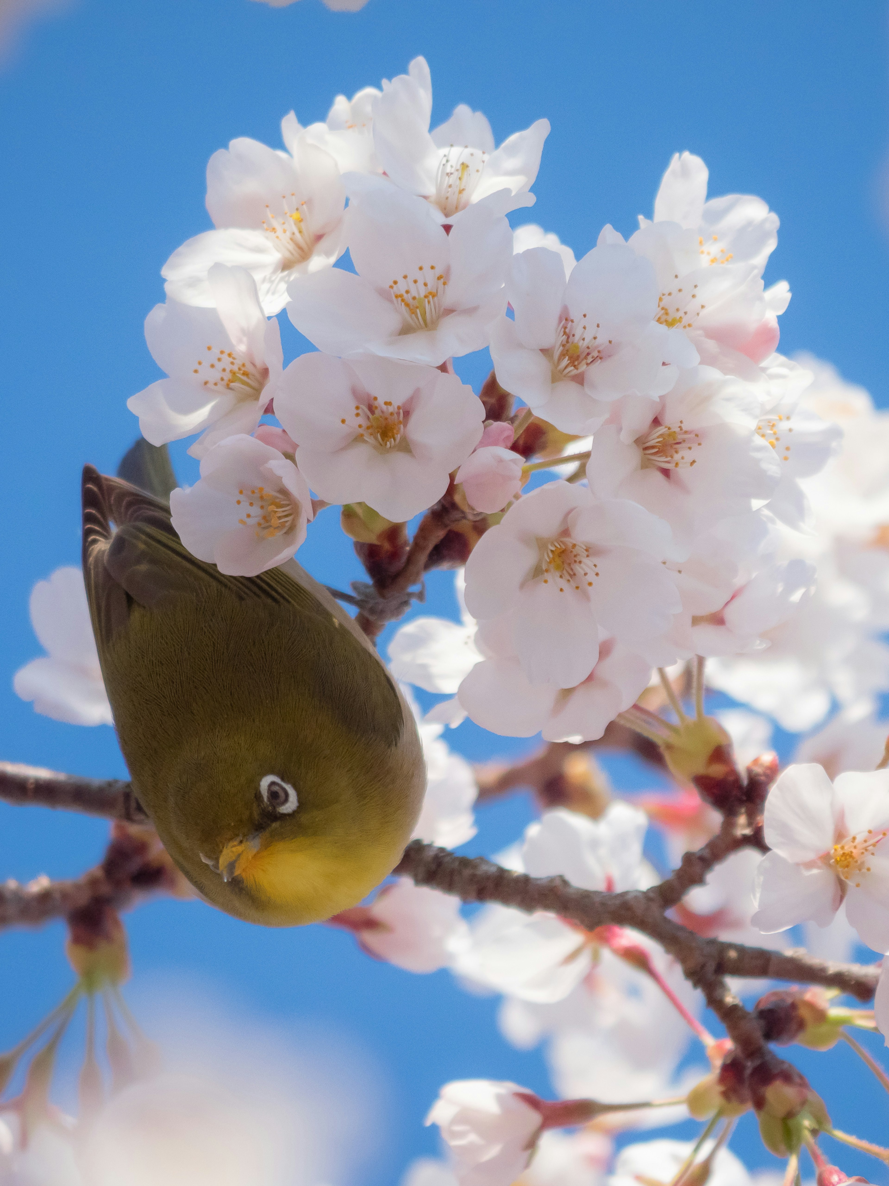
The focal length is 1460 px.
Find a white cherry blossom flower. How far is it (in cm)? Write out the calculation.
Location: (408, 284)
Edges: (289, 317), (510, 253)
Size in pixels = √((510 − 289)² + (317 − 253)²) = 230 px
True size ≈ 3.4 cm
Depth = focal length × true size ÷ size in pixels = 1460 × 3.4 ÷ 230 = 21.6 cm
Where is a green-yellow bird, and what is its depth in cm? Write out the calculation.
Location: (247, 719)
Edges: (87, 466), (361, 897)
Size in pixels = √((361 − 87)² + (897 − 466)²) = 511 px
True size ≈ 9.2 cm
Depth = focal length × true size ÷ size in pixels = 1460 × 9.2 ÷ 511 = 26.3 cm
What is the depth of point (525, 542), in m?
0.22
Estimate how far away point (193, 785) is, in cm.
25.5
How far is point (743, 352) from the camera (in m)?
0.23
